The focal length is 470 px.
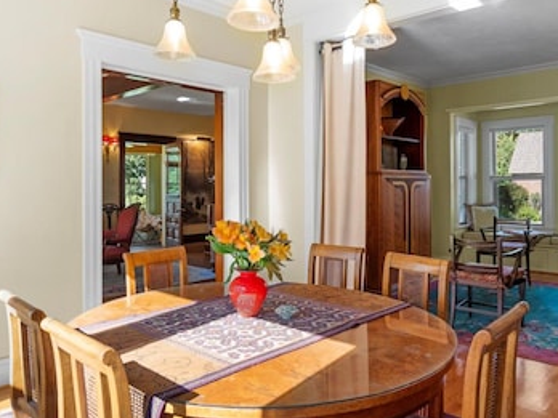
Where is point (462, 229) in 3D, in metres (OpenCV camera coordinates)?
(2.63, 0.29, 6.49)

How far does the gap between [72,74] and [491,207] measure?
16.0ft

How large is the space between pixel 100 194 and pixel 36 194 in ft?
1.35

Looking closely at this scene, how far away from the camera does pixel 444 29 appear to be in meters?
4.28

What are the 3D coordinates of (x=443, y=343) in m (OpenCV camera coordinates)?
(0.55, 0.45, 1.54)

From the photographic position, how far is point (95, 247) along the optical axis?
337 cm

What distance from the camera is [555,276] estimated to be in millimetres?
6064

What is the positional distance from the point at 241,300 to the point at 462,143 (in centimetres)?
579

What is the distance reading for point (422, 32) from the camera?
438 centimetres

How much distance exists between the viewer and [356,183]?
13.0ft

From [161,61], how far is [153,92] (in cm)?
326

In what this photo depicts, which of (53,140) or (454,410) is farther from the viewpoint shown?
(53,140)

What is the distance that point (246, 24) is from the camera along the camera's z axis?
1.72 meters

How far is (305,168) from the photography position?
13.4 ft

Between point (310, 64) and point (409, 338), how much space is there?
2982 millimetres

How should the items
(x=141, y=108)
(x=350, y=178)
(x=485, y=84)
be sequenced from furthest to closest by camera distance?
1. (x=141, y=108)
2. (x=485, y=84)
3. (x=350, y=178)

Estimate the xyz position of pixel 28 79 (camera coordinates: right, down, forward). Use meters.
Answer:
(-1.55, -0.81, 3.02)

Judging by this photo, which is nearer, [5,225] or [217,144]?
[5,225]

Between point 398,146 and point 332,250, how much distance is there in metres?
3.23

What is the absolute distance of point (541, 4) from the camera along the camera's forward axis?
366cm

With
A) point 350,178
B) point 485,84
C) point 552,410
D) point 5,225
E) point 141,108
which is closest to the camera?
point 552,410

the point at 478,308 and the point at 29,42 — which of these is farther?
the point at 478,308

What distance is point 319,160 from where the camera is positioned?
160 inches
